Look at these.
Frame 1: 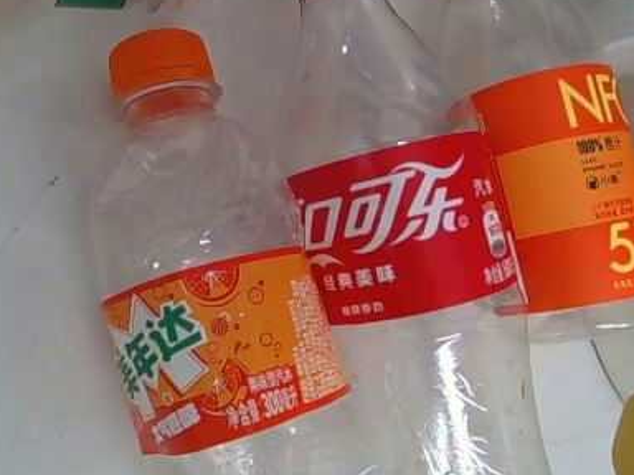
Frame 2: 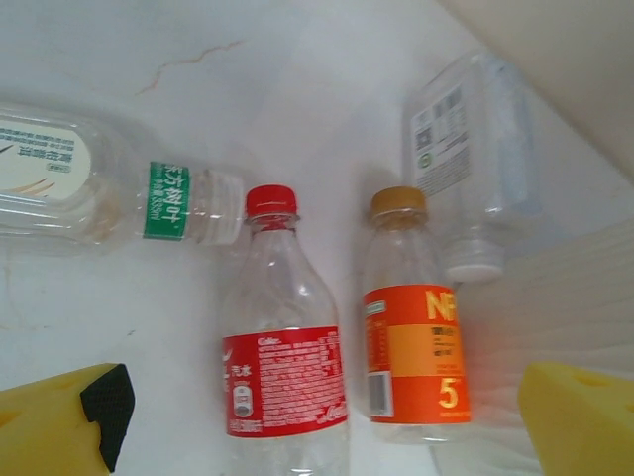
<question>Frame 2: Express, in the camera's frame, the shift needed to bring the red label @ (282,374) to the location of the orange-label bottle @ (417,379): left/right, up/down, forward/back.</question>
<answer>Right: 7.0 centimeters; down: 1.6 centimeters; forward: 3.6 centimeters.</answer>
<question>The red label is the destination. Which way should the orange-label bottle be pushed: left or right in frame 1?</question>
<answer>Left.</answer>
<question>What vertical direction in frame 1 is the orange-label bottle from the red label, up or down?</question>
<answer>Up.</answer>
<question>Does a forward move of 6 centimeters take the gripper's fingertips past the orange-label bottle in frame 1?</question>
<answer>No.</answer>
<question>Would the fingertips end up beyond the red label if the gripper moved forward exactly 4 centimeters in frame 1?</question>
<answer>No.</answer>
